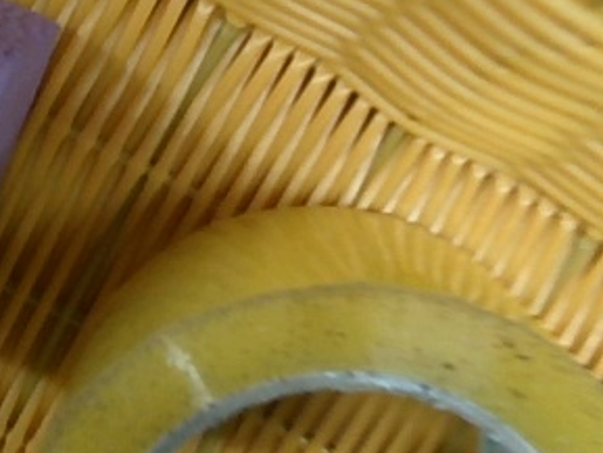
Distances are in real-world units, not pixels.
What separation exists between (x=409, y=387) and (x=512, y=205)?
54mm

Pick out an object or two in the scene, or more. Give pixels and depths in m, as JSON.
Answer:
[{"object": "tape", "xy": [336, 410], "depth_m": 0.180}]

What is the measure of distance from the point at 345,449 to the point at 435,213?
0.056 m

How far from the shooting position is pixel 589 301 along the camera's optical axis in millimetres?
173

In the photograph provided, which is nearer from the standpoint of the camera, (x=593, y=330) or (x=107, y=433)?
(x=107, y=433)

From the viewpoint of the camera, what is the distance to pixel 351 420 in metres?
0.180

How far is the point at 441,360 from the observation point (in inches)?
4.98

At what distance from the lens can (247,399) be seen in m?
0.124

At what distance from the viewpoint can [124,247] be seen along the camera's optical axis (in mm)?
163

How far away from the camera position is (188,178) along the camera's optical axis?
16.1 centimetres

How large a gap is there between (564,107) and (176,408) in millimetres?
74

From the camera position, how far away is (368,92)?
6.06 inches

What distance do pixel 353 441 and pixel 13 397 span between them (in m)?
0.075

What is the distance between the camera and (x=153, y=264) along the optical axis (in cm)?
15.8

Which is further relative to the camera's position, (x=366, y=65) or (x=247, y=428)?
(x=247, y=428)

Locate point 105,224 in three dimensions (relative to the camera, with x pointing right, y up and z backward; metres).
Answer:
(-0.040, 0.000, -0.161)

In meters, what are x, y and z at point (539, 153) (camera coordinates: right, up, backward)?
(0.040, 0.013, -0.147)

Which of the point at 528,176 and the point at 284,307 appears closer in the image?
the point at 284,307
